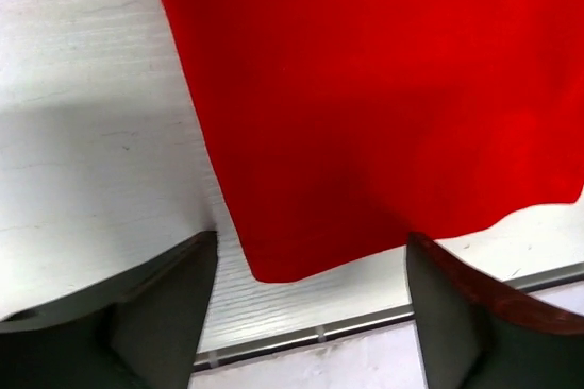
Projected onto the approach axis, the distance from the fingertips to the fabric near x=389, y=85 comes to 0.9 inches.
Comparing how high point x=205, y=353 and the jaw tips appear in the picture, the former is lower.
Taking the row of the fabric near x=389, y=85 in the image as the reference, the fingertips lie below it.
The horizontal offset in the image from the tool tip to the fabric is 1.0 inches to the right.
